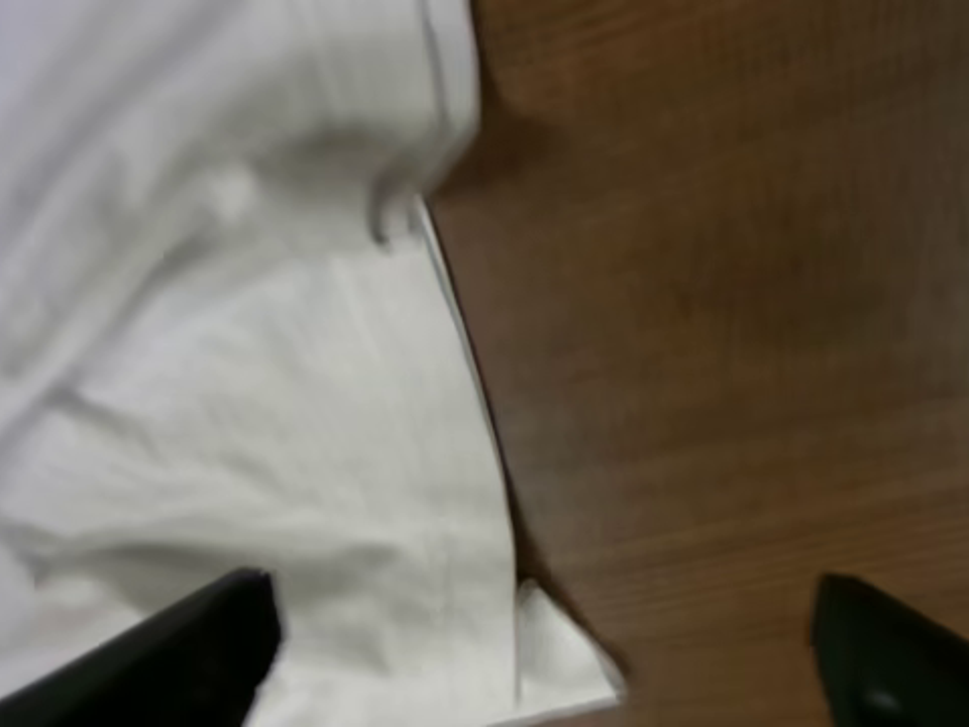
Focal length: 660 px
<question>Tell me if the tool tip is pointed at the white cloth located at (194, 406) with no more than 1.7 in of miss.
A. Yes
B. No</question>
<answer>B</answer>
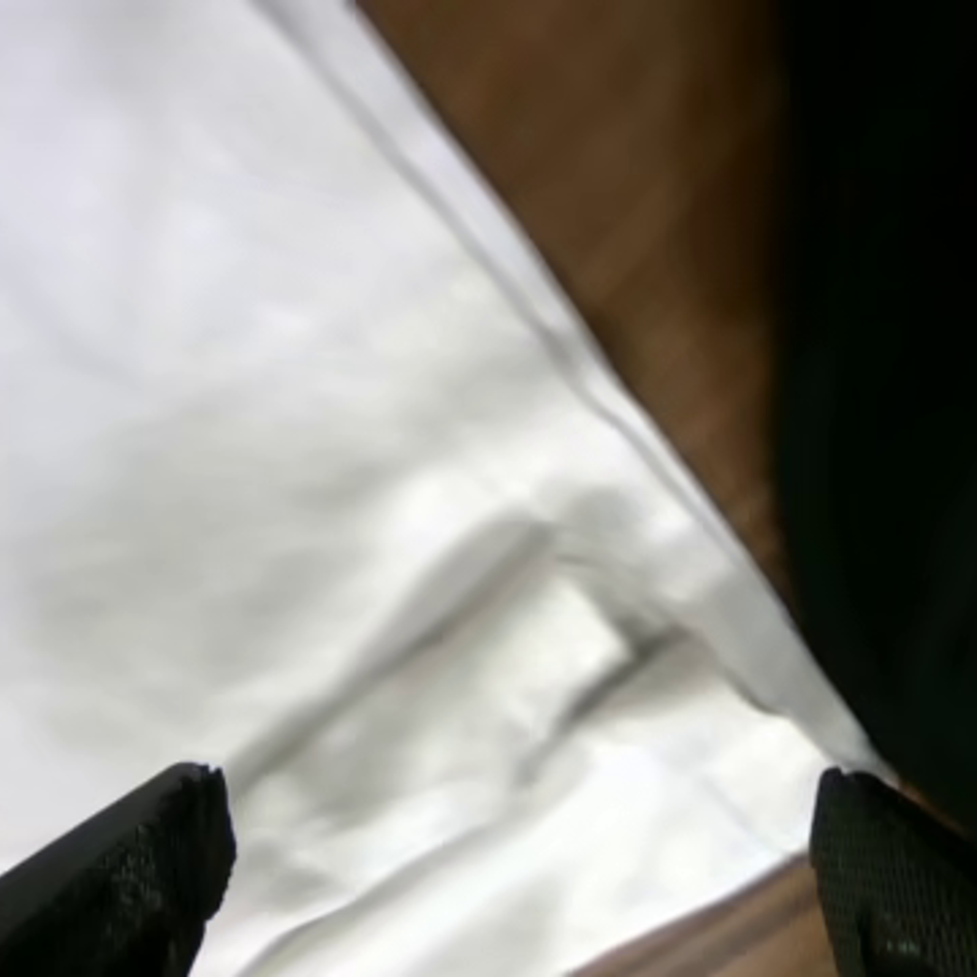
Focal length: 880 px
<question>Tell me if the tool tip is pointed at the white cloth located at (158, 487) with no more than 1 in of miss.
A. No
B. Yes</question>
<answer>A</answer>
